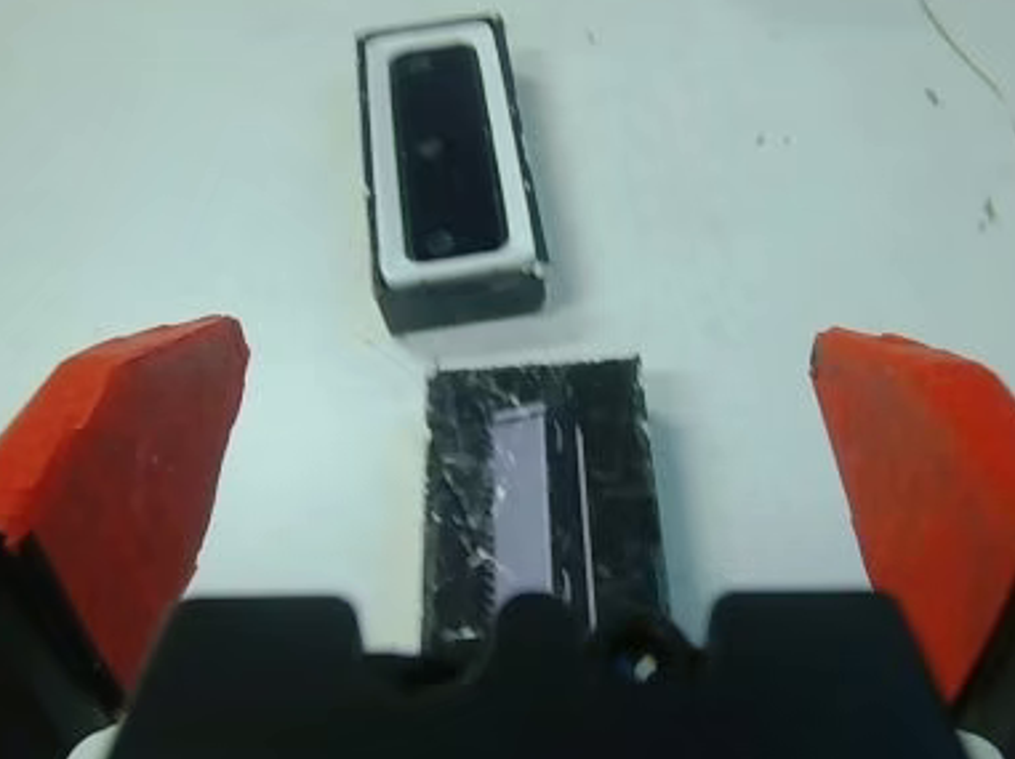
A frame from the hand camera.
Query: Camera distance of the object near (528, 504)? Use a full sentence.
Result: The estimated depth of the object near (528, 504) from the camera is 0.189 m.
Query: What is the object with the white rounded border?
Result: It is a dark rectangular block or box with a white frame around a black center.
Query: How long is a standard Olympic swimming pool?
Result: An Olympic swimming pool is 50 meters long.
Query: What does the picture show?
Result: Two dark, box-like objects sit on a pale surface, seen between the orange-red fingers of a gripper.
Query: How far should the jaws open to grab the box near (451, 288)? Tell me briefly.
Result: Measured across, the box near (451, 288) comes to 0.050 m.
